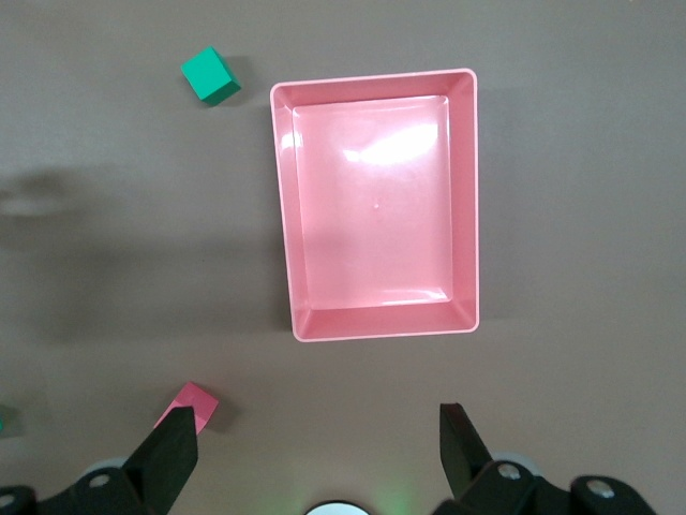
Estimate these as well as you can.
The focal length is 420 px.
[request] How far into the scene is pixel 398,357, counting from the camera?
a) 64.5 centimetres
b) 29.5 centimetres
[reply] a
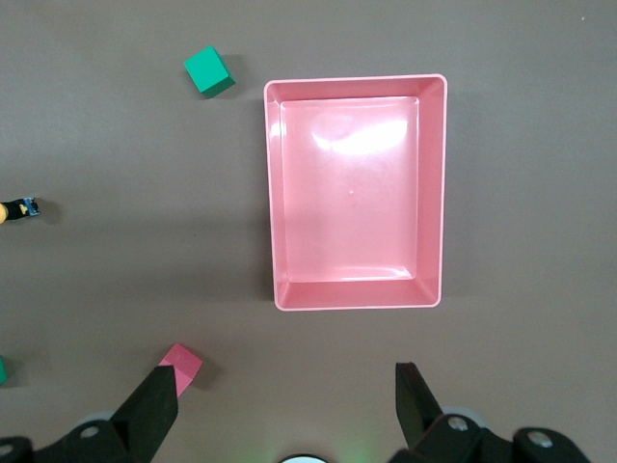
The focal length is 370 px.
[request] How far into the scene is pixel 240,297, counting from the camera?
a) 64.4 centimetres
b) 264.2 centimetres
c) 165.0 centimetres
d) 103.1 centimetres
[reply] a
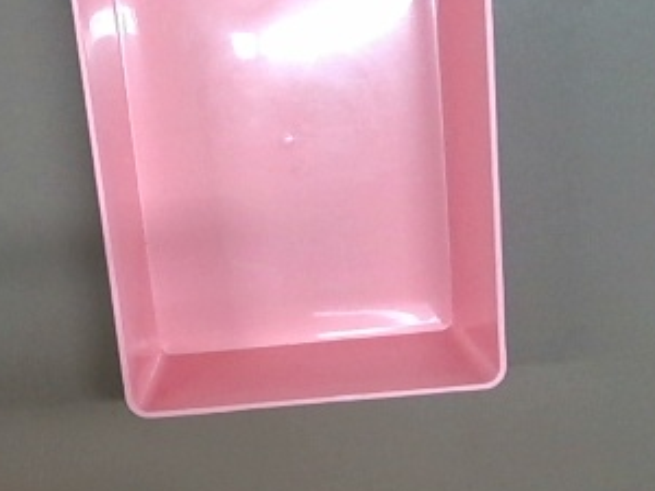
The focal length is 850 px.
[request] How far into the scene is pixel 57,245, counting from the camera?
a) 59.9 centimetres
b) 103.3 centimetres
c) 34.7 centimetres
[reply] a
